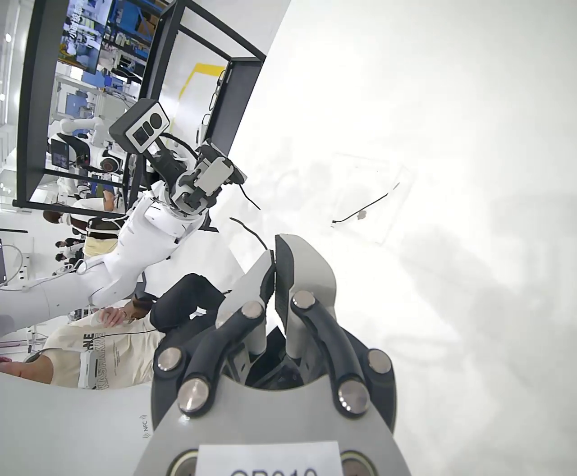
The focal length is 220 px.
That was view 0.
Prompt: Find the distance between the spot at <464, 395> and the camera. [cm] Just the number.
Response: 19.3

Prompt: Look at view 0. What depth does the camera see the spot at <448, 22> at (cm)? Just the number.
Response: 22.4

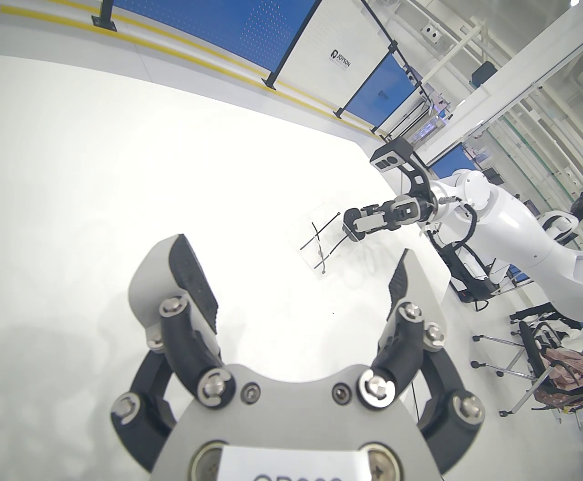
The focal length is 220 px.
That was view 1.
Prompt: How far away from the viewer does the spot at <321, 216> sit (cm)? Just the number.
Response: 41.8

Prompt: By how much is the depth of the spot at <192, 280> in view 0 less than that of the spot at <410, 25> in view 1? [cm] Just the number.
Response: 261.5

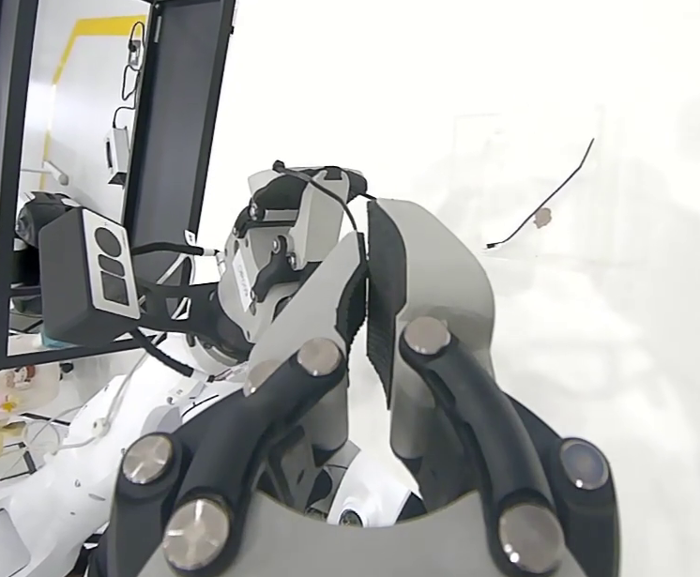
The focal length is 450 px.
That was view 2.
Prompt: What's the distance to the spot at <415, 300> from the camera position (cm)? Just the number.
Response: 9.2

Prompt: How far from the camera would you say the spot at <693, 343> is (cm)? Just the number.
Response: 24.5

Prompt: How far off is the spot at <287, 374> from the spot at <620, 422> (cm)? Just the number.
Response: 26.9

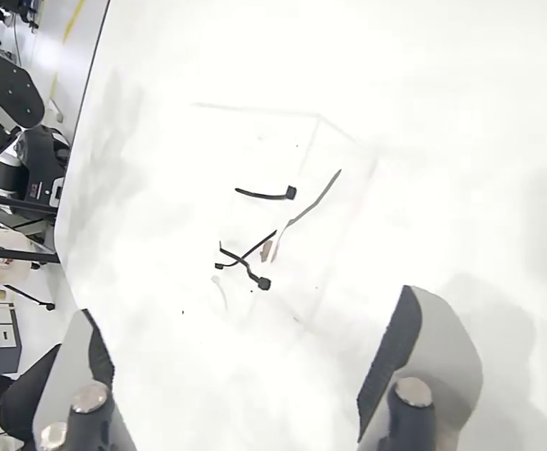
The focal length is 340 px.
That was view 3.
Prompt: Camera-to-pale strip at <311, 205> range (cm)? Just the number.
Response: 18.3

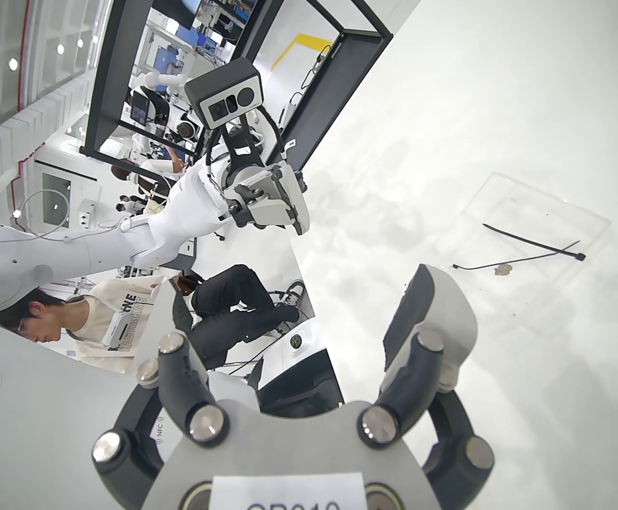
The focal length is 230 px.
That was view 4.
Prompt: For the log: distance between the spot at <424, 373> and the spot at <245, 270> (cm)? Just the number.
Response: 101.2

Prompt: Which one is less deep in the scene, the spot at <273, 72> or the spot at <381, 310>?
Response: spot at <381, 310>

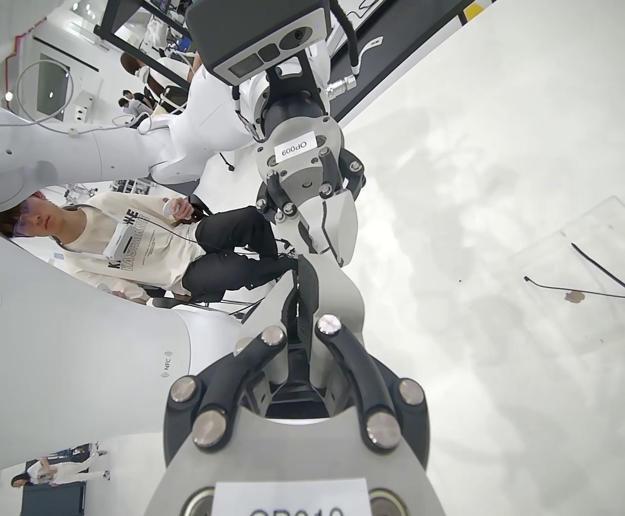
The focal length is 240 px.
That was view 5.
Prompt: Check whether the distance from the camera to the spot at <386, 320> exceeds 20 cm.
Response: Yes.

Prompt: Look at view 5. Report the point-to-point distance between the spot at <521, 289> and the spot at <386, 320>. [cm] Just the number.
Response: 15.1

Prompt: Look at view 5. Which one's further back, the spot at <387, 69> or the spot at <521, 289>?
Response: spot at <387, 69>

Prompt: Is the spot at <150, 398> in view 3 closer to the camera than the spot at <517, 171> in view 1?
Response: Yes.

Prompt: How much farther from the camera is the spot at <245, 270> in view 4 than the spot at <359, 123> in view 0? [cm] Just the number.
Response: 73.4

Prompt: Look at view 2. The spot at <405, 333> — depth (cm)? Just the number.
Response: 8.5

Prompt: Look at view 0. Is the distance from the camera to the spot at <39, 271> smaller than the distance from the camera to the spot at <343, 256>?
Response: No.

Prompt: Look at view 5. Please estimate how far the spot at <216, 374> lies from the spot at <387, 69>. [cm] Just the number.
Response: 95.7

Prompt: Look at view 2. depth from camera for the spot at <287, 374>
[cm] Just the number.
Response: 8.3

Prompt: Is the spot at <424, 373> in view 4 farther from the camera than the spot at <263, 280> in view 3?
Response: No.

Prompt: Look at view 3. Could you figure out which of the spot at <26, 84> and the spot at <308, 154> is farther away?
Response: spot at <26, 84>

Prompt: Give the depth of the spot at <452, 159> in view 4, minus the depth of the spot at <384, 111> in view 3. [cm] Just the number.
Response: 10.2

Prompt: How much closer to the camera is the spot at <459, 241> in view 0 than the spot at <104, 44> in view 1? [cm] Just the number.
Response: 97.0

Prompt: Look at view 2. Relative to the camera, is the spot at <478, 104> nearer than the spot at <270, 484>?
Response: No.

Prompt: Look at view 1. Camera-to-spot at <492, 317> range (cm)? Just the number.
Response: 248.0

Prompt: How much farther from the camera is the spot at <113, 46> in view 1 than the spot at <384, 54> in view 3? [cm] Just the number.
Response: 105.4

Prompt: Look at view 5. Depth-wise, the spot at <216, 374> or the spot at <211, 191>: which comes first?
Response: spot at <216, 374>

